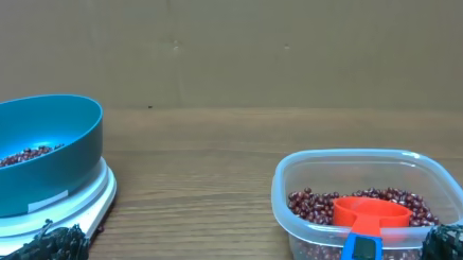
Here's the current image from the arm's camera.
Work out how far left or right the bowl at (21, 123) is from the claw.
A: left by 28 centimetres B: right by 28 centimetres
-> A
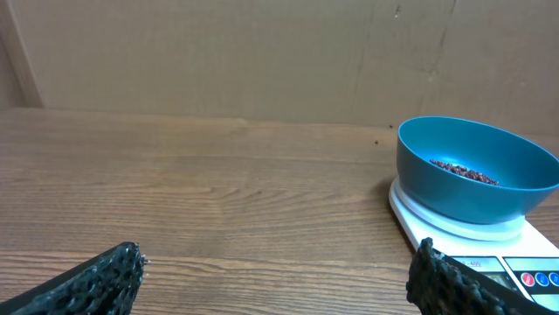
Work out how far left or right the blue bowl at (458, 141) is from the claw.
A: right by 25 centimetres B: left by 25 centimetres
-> A
